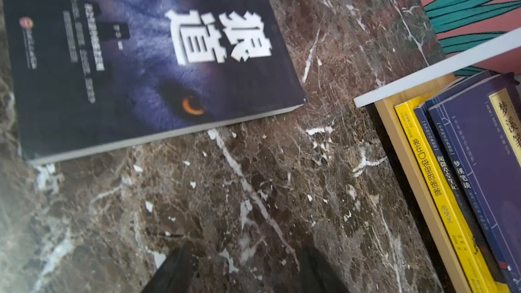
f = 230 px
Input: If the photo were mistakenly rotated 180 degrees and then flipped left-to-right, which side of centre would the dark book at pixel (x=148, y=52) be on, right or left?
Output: left
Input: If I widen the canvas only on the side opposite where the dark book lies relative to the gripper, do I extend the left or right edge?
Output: right
